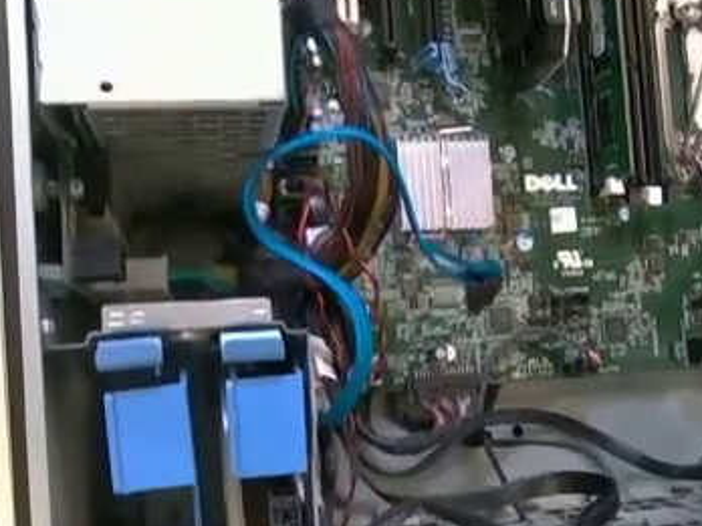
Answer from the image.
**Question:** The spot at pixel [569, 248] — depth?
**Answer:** 38.1 cm.

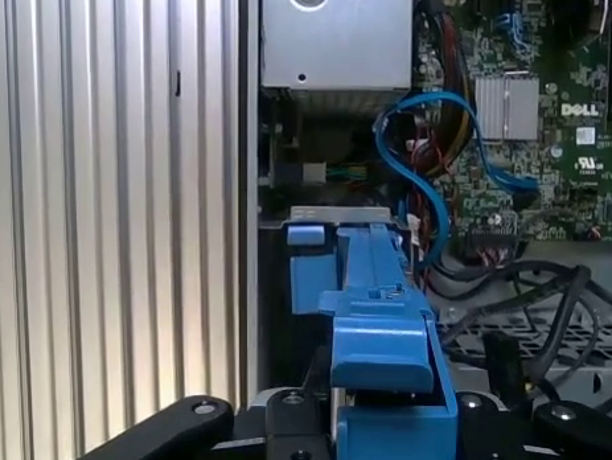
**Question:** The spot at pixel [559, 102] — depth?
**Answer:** 35.1 cm.

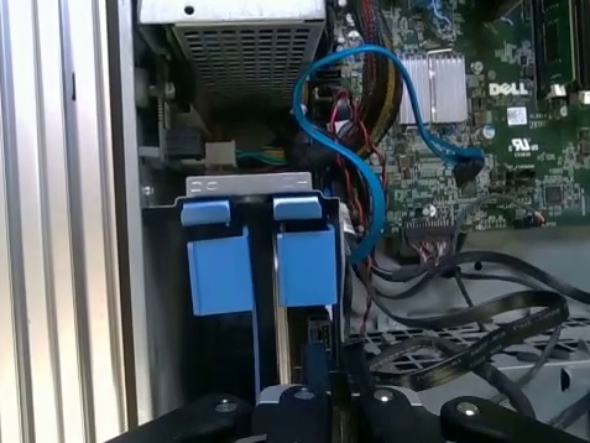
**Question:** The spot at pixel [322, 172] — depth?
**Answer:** 25.1 cm.

